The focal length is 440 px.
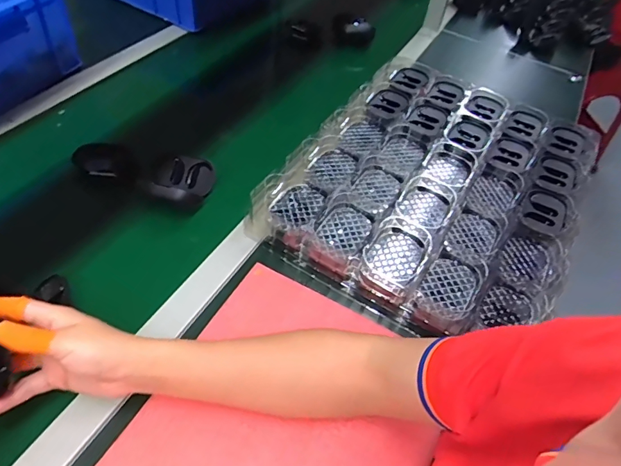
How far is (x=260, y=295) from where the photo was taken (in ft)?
1.74

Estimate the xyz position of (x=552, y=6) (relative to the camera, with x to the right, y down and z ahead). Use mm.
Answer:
(687, -643, 1243)

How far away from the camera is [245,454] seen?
1.367 feet

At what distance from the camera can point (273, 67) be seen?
119.3 cm

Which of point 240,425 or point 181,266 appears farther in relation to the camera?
point 181,266

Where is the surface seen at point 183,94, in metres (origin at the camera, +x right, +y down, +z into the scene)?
(-0.304, -0.333, 1.051)

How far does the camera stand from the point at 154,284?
2.035 ft

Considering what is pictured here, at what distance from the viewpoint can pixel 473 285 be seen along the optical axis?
54.1 centimetres

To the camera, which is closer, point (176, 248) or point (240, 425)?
point (240, 425)

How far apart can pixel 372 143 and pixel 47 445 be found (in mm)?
564

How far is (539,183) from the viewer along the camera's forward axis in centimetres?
66.6

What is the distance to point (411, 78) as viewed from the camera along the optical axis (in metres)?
0.83

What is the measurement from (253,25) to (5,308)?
89.1 cm

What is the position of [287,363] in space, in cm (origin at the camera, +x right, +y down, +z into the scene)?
(-2.1, 12.1, 40.5)

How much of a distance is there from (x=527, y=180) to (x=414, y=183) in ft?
0.59

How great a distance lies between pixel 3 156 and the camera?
67.7cm

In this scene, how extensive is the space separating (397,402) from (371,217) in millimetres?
261

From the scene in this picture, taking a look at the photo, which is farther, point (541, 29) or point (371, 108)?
point (541, 29)

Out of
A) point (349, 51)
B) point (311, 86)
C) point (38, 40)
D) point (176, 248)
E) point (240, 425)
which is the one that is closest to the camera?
point (240, 425)

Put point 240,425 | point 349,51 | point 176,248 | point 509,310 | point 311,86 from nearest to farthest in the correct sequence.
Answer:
1. point 240,425
2. point 509,310
3. point 176,248
4. point 349,51
5. point 311,86

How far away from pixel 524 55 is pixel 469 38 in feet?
0.49

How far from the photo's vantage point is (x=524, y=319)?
1.702ft

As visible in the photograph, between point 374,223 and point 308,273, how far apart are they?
0.369ft
